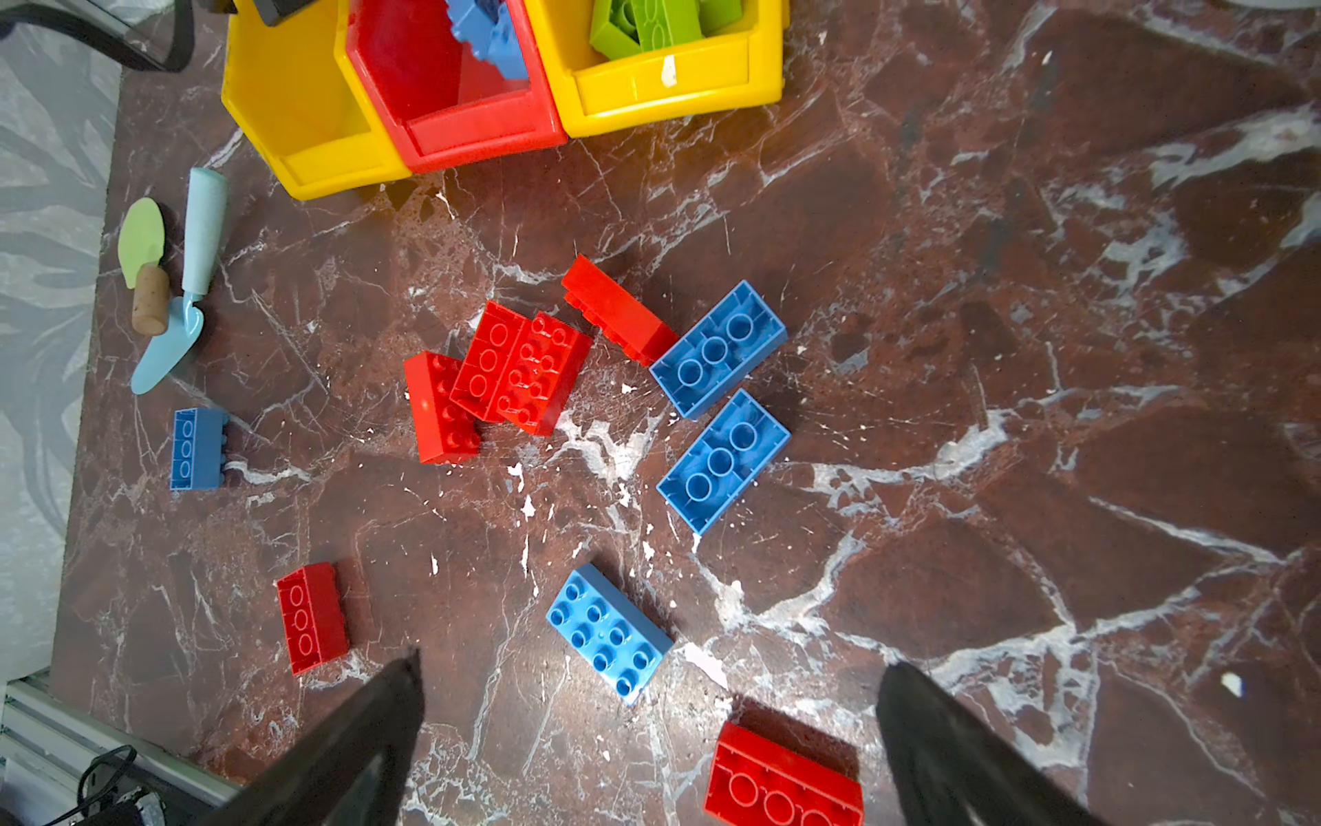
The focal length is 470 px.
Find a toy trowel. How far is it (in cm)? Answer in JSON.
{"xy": [192, 286], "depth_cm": 42.5}
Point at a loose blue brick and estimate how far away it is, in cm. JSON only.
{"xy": [607, 628], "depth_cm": 24.6}
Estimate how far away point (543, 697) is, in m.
0.277
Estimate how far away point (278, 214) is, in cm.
40.9
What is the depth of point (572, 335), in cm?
26.9
